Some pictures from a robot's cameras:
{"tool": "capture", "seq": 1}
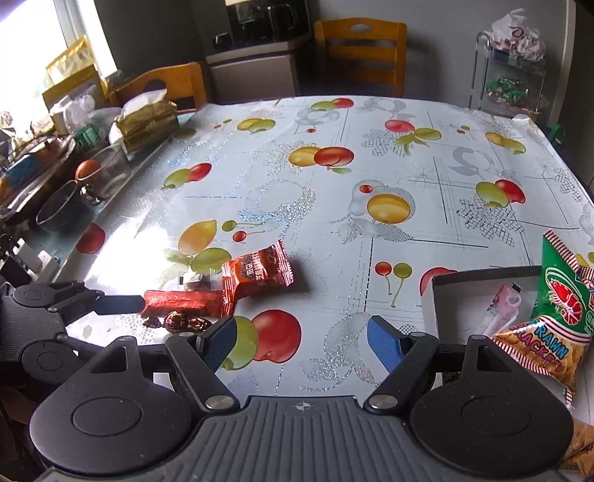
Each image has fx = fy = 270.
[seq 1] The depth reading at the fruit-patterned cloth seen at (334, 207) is 33.3 centimeters.
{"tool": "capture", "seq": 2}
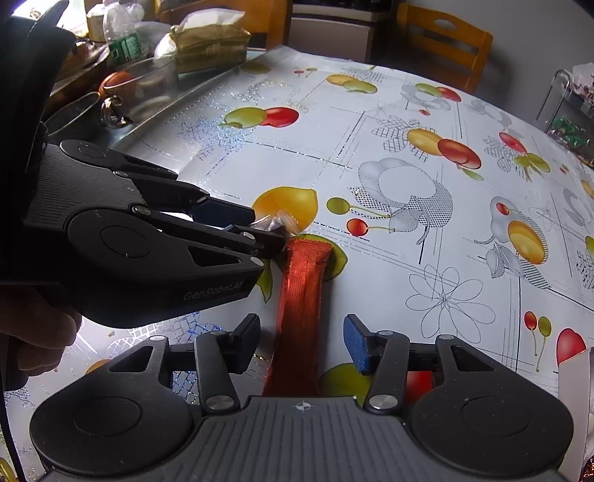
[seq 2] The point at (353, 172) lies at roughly 25.0 centimeters from the camera.
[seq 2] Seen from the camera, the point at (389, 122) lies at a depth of 30.9 centimeters.
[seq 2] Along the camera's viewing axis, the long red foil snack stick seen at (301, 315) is 14.9 centimeters out.
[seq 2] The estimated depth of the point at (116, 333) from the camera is 15.7 centimeters.
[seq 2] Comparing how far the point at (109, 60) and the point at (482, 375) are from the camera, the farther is the point at (109, 60).
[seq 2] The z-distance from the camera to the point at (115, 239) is 7.4 centimeters.
